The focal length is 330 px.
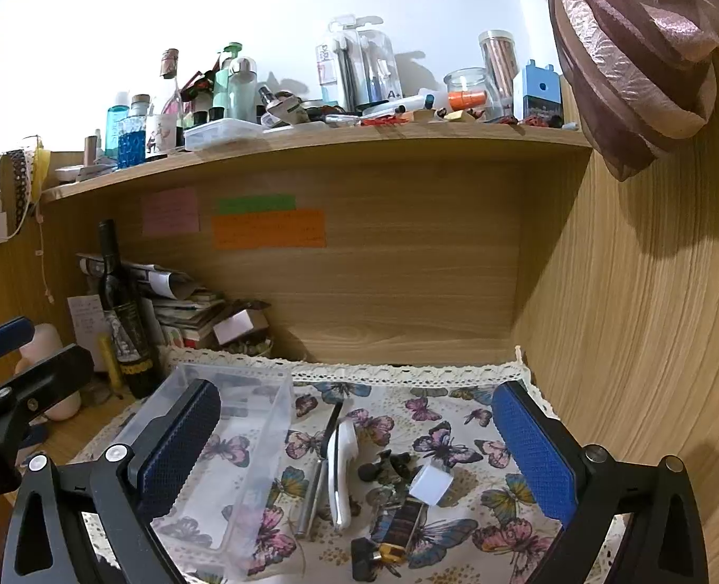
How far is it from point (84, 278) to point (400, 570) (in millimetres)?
660

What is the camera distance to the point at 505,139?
0.821 ft

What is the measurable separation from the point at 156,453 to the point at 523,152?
0.40 meters

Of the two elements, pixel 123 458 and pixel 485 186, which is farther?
pixel 485 186

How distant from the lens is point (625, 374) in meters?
0.20

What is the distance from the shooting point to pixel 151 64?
1.492 ft

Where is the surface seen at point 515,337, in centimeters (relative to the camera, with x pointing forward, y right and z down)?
(48.9, 25.6, 7.5)

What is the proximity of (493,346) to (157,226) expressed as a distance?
66.1cm

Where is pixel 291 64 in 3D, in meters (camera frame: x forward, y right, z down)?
(0.449, -0.114, -0.387)

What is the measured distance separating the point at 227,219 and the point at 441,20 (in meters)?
0.51

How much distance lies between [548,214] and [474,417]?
27.9 cm

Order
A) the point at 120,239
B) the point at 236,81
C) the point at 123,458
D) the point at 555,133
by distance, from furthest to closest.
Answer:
the point at 120,239, the point at 236,81, the point at 555,133, the point at 123,458

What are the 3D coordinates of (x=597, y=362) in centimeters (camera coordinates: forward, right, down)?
(24.5, 22.7, 6.7)

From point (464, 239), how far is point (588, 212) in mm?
234

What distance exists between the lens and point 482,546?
203mm

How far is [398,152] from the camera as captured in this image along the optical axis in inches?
13.72

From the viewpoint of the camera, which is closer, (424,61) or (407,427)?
(407,427)

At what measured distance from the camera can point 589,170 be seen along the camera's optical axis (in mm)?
248

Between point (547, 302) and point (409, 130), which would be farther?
point (547, 302)

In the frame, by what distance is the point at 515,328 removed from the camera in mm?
489

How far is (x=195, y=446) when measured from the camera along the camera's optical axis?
0.267 ft

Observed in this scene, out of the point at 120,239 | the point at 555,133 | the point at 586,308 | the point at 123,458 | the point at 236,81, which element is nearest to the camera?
the point at 123,458

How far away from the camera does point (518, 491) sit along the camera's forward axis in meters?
0.25
